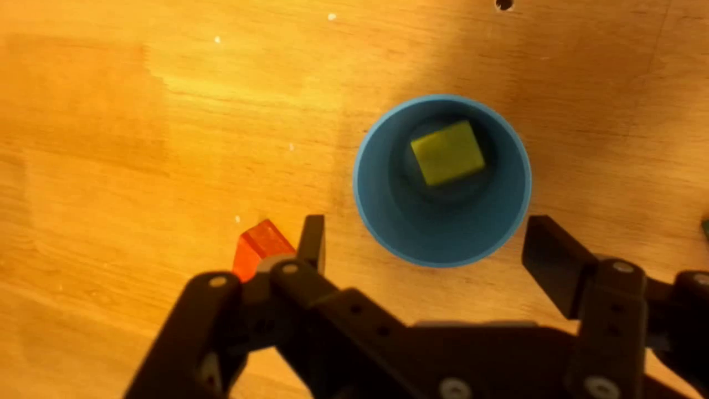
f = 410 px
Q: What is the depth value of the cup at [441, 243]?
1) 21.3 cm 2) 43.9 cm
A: 1)
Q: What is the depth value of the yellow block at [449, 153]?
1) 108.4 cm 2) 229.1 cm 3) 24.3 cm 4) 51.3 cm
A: 3)
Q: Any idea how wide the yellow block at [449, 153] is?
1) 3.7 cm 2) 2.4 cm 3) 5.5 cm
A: 1)
